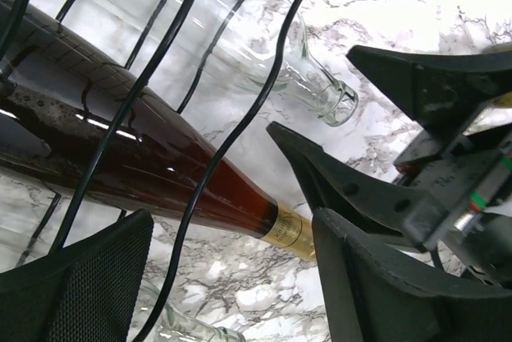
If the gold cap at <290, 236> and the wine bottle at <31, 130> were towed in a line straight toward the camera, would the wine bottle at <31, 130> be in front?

yes

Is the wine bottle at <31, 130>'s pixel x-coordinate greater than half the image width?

no

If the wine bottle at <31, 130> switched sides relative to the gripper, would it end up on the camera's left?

no

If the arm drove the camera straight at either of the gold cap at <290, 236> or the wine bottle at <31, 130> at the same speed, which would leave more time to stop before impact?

the gold cap

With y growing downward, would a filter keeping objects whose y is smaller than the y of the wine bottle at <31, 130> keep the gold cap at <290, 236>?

no

